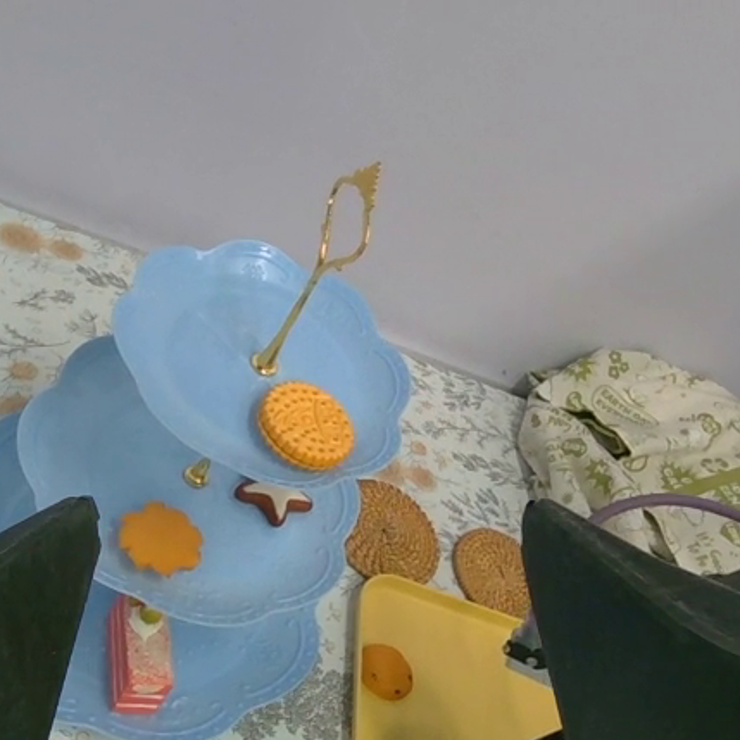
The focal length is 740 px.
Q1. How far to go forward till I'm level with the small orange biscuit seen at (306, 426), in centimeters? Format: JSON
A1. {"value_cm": 13.9}

